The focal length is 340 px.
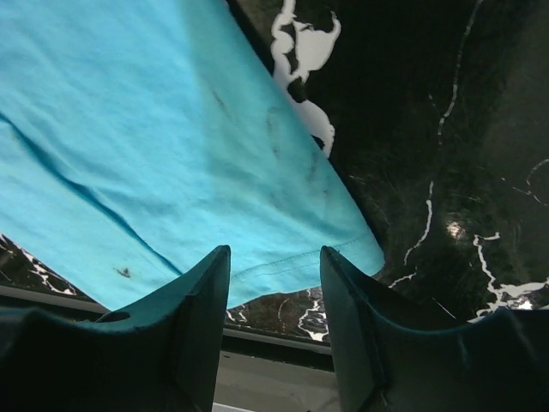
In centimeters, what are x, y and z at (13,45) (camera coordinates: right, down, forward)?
(-10.9, -6.7, 13.7)

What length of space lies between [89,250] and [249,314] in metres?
0.117

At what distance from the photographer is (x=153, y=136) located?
15.3cm

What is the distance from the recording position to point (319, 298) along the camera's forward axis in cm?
21.4

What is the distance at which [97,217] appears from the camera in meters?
0.197

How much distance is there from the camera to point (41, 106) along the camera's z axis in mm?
154

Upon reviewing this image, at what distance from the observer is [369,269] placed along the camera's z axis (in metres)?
0.175

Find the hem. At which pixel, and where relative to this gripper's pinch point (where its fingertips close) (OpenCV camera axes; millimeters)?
(292,263), offset (10, 11, 41)

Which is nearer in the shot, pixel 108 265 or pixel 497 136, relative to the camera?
pixel 497 136

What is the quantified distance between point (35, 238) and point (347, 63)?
0.738ft

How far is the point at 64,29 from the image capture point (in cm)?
12.9

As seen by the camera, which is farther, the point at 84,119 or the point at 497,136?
the point at 84,119

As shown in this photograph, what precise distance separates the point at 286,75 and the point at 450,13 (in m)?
0.057

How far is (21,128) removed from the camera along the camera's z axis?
164 mm

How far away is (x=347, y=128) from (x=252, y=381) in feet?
0.867

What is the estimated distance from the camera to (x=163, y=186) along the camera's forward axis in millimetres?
172

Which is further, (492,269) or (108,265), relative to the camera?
(108,265)

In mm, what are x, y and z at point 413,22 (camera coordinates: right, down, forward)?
(44, -61, 108)
